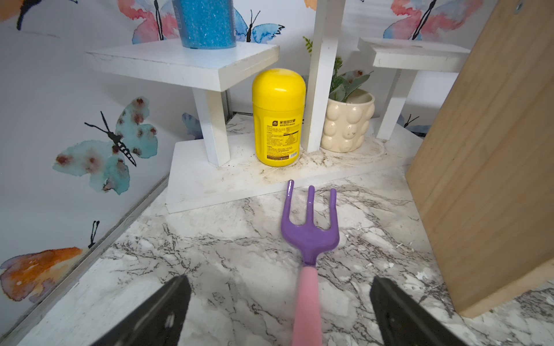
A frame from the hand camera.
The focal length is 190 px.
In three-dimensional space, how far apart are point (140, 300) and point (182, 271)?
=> Close to 40 mm.
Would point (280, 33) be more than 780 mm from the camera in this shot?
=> no
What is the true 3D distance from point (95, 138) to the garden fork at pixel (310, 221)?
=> That's roughly 327 mm.
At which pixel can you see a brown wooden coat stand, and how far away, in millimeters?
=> The camera can't see the brown wooden coat stand from here.
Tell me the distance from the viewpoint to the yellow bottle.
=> 251 mm from the camera.
